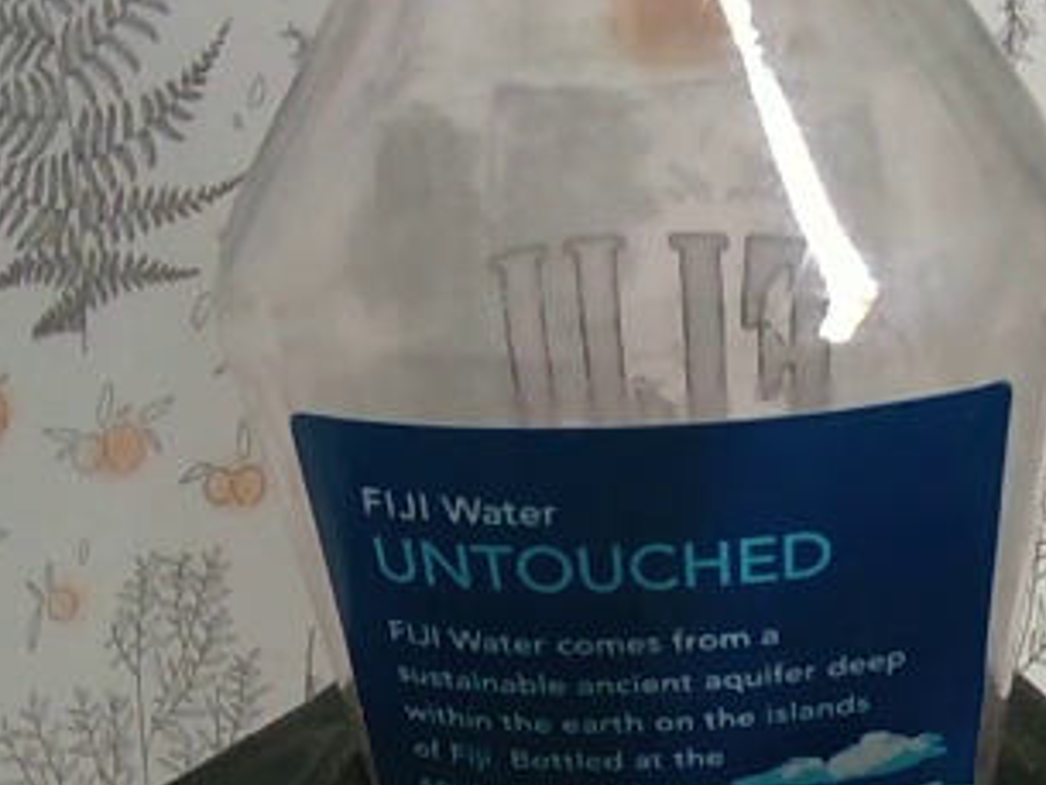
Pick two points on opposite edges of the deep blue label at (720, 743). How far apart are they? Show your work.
Actual size ≈ 4.0 cm
Edges: (374, 757), (977, 733)
Size in pixels = √((977 − 374)² + (757 − 733)²) = 603 px
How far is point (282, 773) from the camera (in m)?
0.095
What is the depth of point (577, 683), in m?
0.081
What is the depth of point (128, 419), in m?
0.348
